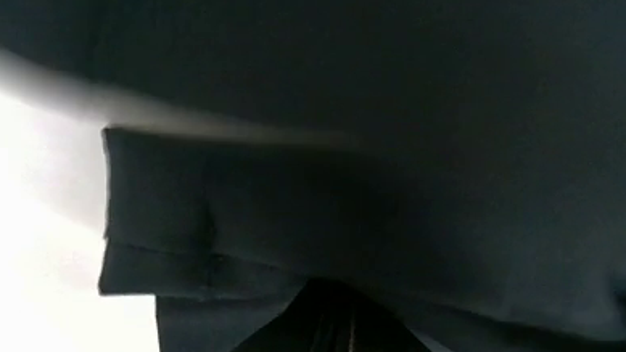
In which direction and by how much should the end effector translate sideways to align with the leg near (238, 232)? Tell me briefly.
0.7in to the left to line up with the leg near (238, 232).

